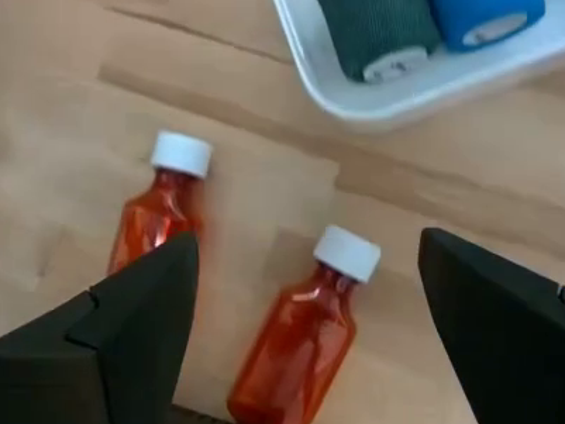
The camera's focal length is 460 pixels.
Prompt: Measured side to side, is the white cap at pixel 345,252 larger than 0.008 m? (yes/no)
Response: yes

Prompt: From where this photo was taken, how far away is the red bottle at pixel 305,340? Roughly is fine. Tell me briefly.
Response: Estimated at 0.23 m.

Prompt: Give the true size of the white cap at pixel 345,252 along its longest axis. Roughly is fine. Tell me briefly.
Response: Roughly 0.03 m at its longest.

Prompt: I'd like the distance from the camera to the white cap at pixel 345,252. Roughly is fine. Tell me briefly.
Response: Its depth is about 0.23 m.

